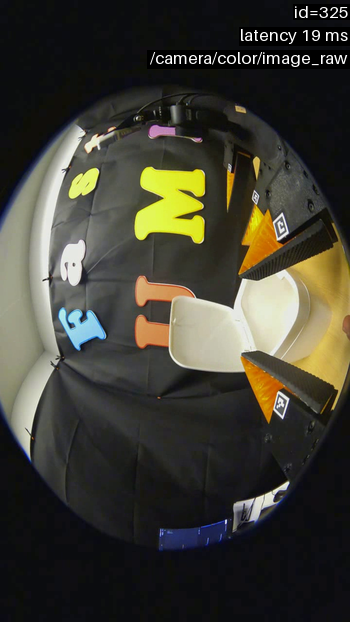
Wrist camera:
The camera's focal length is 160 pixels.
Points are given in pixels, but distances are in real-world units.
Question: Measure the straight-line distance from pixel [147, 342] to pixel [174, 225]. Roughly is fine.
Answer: Approximately 47 centimetres.

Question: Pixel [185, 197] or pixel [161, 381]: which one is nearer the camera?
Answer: Pretty sure it's pixel [185, 197].

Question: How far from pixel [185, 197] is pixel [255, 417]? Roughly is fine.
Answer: I get 104 centimetres.

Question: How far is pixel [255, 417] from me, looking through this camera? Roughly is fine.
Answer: About 54 centimetres from the camera.

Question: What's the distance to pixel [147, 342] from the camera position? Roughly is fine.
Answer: Somewhere near 62 centimetres.

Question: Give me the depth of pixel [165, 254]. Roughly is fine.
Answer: That's 54 centimetres.

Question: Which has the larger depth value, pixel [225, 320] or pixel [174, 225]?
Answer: That would be pixel [174, 225].

